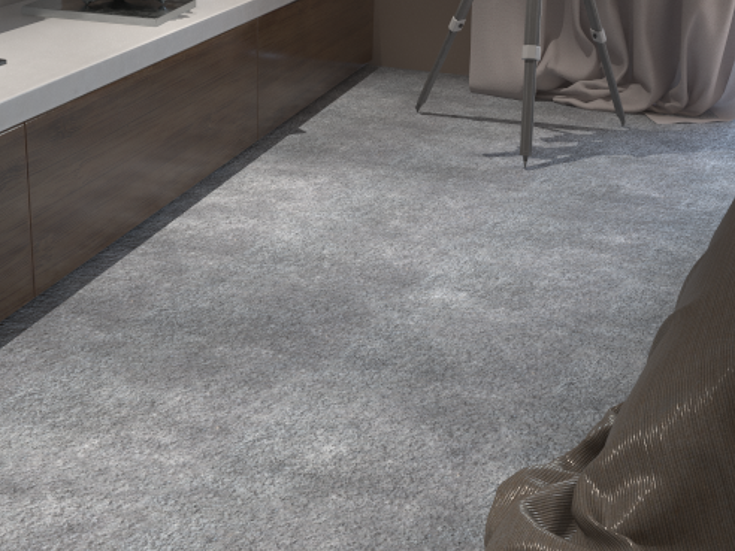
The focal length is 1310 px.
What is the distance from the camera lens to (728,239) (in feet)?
4.59

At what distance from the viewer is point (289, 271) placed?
2.66 metres

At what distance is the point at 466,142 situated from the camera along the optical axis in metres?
3.63

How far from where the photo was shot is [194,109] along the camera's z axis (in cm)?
305

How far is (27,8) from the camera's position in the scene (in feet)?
9.70

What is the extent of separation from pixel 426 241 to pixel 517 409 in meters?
0.81

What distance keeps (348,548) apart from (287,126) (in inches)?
83.9

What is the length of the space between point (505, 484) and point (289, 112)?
99.2 inches

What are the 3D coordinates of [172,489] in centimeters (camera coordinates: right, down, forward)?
(-26, 29, 187)

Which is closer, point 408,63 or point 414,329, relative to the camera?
point 414,329

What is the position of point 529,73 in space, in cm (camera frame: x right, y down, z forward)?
(42, -53, 340)

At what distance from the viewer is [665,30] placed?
4030mm

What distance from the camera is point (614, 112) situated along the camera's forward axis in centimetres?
404

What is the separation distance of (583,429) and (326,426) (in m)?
0.39

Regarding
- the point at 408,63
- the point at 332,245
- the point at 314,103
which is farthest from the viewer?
the point at 408,63

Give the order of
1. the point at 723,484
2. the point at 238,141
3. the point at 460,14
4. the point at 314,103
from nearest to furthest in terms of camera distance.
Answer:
1. the point at 723,484
2. the point at 238,141
3. the point at 460,14
4. the point at 314,103

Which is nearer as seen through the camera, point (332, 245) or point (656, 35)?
point (332, 245)

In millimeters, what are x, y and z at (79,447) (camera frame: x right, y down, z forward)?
(-400, 243, 1985)

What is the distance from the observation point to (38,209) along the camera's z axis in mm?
2424

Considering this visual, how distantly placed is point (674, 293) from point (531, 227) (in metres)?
0.46

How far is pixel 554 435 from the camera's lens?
6.65ft

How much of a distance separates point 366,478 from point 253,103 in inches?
67.1
